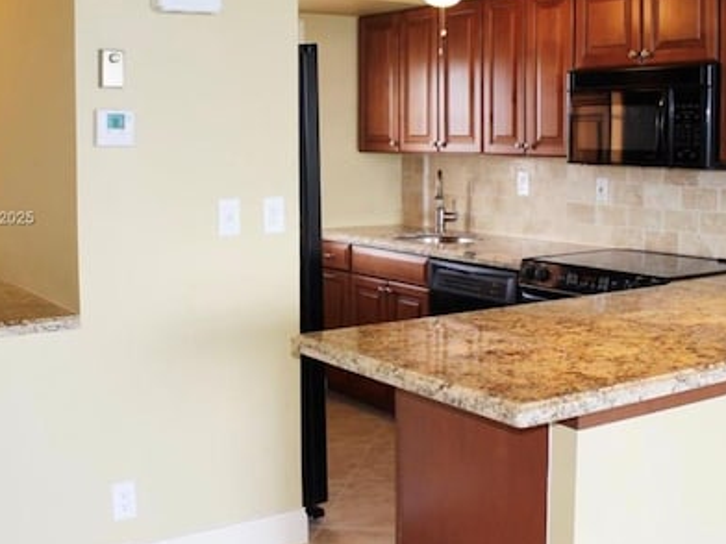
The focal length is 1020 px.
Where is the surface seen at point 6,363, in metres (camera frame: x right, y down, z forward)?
(-1.12, 0.29, 3.24)

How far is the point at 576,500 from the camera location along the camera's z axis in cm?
240

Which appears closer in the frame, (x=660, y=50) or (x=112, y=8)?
(x=112, y=8)

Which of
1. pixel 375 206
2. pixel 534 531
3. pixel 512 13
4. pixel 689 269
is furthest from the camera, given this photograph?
pixel 375 206

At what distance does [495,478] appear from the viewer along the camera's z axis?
2560 millimetres

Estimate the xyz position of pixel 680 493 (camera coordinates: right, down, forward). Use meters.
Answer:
(0.83, 0.58, 2.67)

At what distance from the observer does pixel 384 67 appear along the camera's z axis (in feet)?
19.3

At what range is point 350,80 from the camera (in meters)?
6.14

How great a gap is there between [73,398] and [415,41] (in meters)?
3.11

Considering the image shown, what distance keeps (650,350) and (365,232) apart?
3.46 meters

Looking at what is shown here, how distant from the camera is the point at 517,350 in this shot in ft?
8.56

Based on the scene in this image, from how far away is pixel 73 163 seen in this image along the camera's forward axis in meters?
3.28

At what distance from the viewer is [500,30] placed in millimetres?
5087

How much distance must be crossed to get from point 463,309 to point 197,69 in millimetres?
1984

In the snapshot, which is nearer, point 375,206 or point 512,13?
point 512,13

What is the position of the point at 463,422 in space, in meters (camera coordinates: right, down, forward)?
(0.26, 0.39, 2.64)

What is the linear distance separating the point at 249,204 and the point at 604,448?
1.66 metres

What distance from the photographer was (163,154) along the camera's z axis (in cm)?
341

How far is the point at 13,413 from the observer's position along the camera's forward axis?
10.7ft

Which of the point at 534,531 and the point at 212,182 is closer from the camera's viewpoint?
the point at 534,531

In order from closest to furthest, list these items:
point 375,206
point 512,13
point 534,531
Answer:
point 534,531
point 512,13
point 375,206

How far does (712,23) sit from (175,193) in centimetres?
222

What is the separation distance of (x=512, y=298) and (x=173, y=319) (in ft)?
5.71
